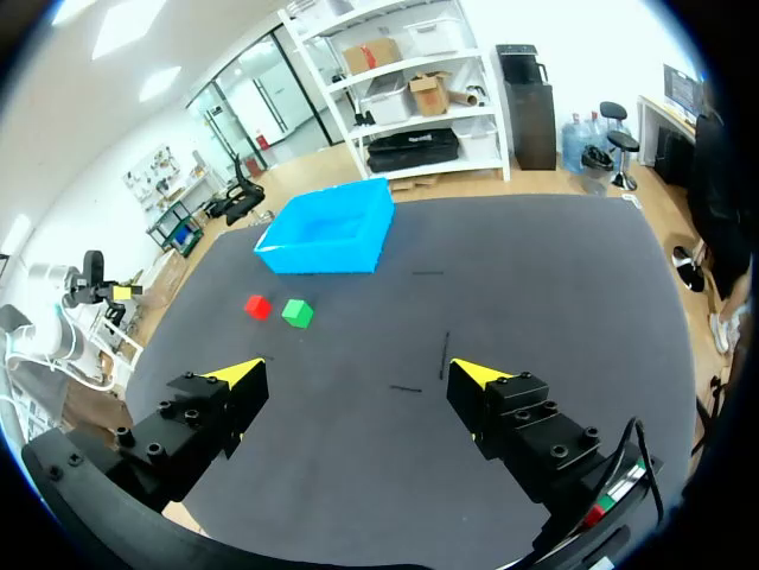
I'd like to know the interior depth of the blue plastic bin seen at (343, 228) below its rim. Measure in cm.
7.0
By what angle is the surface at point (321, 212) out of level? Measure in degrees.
83
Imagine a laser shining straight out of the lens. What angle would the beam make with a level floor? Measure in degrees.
47
